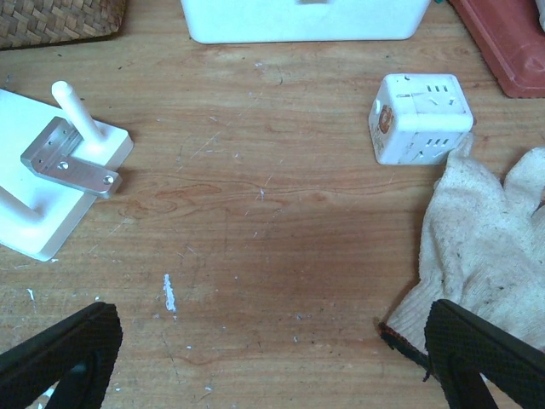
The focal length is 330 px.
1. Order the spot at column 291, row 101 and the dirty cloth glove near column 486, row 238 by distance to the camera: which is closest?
the dirty cloth glove near column 486, row 238
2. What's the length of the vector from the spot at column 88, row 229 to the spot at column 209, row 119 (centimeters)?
roughly 14.1 centimeters
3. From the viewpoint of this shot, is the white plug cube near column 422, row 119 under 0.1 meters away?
no
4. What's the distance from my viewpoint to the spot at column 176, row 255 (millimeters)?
roughly 245 millimeters
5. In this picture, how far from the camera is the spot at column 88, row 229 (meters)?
roughly 0.254 meters
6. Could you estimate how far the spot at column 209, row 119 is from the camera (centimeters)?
roughly 31.0 centimeters
